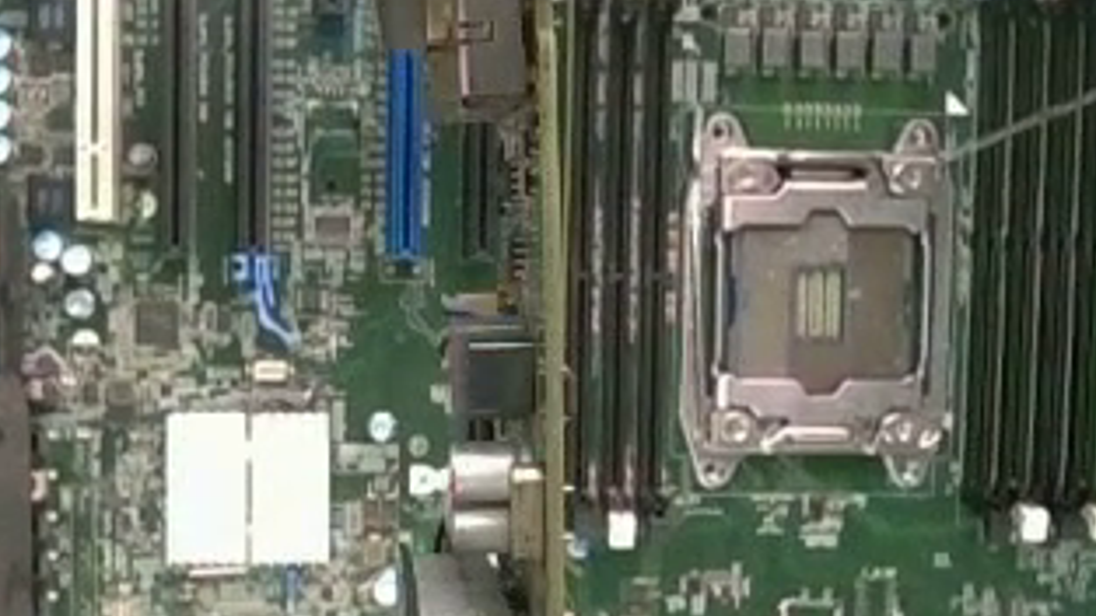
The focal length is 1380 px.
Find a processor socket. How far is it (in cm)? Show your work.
Location: (814, 288)
Edge pixels: (813, 452), (820, 151)
Size in pixels = √((820 − 813)² + (452 − 151)²) = 301 px
Physical size ≈ 8.3 cm
Distance = focal length × physical size / size in pixels = 1380 × 8.3 / 301 = 38.1 cm
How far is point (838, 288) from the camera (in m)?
0.382
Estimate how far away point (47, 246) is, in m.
0.365
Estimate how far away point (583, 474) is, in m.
0.383
